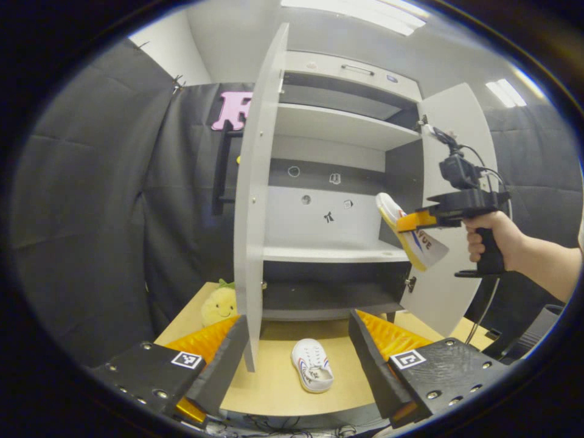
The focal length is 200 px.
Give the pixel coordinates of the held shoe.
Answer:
(411, 234)

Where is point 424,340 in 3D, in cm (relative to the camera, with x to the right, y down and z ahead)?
(8.3, 8.8, 7.7)

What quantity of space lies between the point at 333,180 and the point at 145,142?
99.3 centimetres

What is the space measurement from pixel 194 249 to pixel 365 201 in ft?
2.72

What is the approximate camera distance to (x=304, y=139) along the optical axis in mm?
734

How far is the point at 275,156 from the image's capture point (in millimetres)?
740

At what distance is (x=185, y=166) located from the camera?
81.5cm

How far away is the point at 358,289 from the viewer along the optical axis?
72.3 centimetres

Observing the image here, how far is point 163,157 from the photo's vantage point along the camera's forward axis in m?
0.78

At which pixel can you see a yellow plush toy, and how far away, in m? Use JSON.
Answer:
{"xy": [218, 305], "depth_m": 0.544}

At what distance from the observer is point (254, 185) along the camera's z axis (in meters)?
0.25

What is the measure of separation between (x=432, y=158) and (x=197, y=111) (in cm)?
110.8

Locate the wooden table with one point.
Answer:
[274, 389]

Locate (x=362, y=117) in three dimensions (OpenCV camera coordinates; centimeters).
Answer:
(22.4, -37.5, 52.1)

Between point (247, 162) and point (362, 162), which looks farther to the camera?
point (362, 162)

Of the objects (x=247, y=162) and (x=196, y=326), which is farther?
(x=196, y=326)

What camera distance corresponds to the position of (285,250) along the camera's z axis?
559 mm

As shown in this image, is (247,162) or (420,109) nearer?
(247,162)

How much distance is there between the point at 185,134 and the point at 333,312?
3.650 feet

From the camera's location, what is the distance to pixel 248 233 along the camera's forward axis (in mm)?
238
